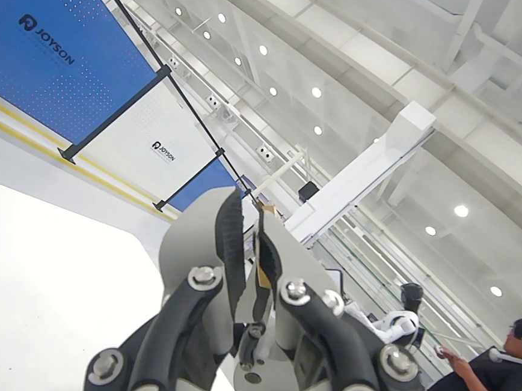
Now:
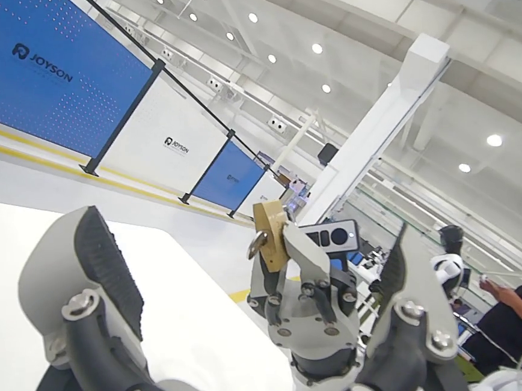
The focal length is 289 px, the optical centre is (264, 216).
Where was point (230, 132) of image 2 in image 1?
[219, 150]
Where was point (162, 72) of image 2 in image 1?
[166, 78]
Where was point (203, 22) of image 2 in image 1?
[215, 42]
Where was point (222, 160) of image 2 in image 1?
[205, 175]
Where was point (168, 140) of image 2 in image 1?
[156, 144]
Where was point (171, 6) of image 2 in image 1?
[188, 20]
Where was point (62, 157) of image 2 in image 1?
[42, 137]
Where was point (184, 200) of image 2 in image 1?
[158, 207]
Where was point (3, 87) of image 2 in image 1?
out of view
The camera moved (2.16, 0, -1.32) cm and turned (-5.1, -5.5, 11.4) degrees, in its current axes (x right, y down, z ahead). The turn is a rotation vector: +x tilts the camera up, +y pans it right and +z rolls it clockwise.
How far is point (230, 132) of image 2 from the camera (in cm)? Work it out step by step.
Match in image 1: (219, 150)
Lens distortion: small
Without the rotation = (219, 150) rotated by (5.1, 5.5, -11.4) degrees = (231, 131)
Parallax in x = 231 - 230 = 1 px, too small to triangulate
Estimated depth ≈ 364.2 cm
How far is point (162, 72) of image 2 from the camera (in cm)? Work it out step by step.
Match in image 1: (166, 78)
Lens distortion: small
Without the rotation = (166, 78) rotated by (5.1, 5.5, -11.4) degrees = (164, 70)
Parallax in x = 164 - 162 = 2 px, too small to triangulate
Estimated depth ≈ 245.8 cm
